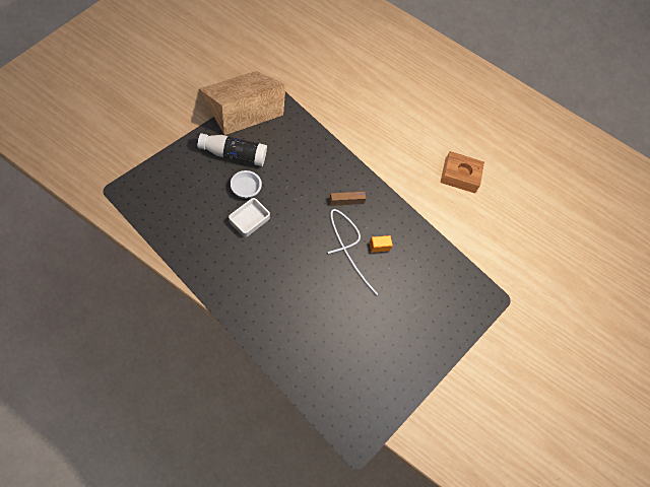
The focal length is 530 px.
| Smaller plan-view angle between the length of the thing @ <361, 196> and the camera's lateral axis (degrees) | 8 |
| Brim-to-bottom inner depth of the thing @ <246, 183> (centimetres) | 1.2 |
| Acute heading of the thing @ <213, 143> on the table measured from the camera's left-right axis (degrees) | 11 |
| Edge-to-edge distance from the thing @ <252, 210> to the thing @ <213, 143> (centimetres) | 7.6 |
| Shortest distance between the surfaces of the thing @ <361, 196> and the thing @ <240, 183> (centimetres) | 13.6 |
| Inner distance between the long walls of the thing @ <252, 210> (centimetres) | 4.4 |
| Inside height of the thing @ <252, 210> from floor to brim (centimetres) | 1.5 |
